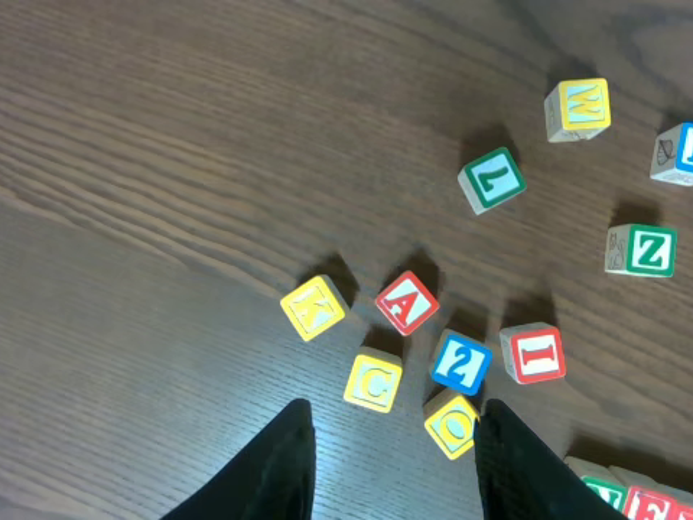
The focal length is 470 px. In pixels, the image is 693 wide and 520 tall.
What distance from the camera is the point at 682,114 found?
296mm

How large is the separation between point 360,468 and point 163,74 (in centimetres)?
30.0

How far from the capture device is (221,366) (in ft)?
1.068

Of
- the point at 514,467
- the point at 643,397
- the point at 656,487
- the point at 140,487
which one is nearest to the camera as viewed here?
the point at 514,467

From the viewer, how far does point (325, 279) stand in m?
0.292

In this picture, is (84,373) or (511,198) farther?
(84,373)

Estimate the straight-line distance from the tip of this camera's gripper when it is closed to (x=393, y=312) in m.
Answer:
0.190

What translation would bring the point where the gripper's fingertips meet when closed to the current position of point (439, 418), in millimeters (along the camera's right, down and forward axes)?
(49, 62, 185)

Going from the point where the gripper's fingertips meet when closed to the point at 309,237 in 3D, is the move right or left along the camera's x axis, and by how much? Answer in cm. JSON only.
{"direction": "left", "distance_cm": 3.2}

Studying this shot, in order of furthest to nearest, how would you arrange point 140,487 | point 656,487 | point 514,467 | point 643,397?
1. point 140,487
2. point 643,397
3. point 656,487
4. point 514,467

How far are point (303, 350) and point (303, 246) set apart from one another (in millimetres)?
70

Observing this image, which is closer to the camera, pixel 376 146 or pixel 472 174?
pixel 472 174

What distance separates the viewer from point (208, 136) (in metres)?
0.330

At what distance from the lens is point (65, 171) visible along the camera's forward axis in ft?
1.116

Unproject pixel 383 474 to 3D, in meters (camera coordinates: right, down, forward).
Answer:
(0.025, 0.144, 0.313)

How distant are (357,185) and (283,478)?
26.0cm

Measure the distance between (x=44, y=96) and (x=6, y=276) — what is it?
127mm

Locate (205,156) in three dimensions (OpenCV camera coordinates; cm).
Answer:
(-9.5, -7.0, 33.0)

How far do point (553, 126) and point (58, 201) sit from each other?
337 mm

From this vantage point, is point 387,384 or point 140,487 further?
point 140,487

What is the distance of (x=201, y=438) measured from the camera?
0.326 meters

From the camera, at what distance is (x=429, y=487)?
0.309 metres

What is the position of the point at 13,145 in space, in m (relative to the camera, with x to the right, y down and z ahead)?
(-0.228, -0.079, 0.344)

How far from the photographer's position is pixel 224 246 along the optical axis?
327 millimetres

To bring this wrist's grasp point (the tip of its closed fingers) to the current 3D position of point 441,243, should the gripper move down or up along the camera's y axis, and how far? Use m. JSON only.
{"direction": "up", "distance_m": 0.045}

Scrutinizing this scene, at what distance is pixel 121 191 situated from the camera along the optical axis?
335 mm

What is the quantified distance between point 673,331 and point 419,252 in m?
0.179
